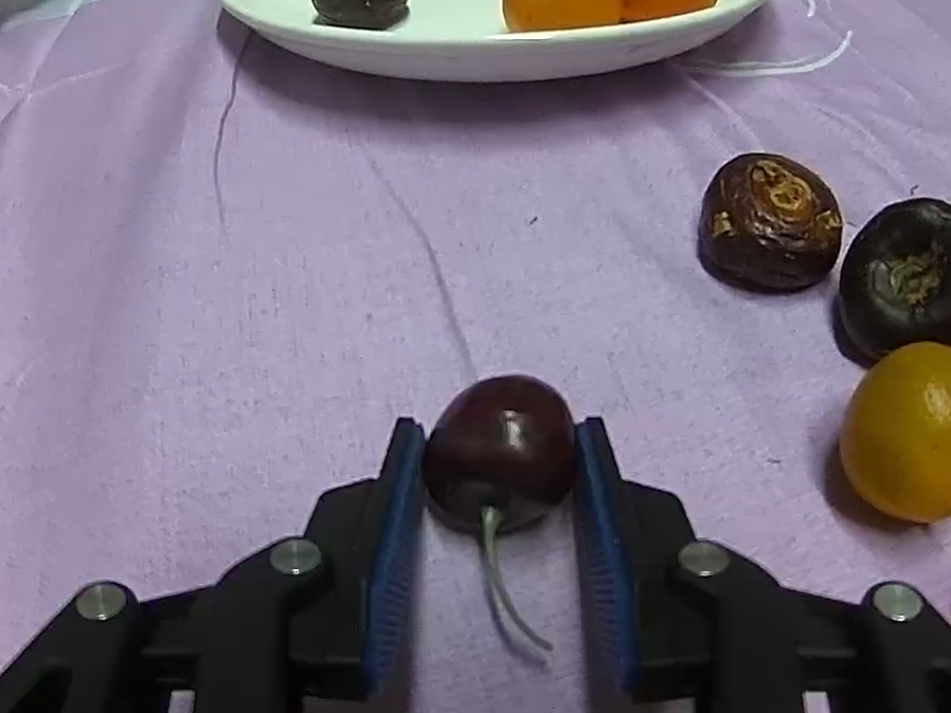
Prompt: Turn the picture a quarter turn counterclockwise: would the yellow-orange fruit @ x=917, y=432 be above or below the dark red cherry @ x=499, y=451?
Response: Above

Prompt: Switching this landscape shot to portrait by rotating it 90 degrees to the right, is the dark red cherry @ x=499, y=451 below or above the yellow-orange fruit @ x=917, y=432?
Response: Above

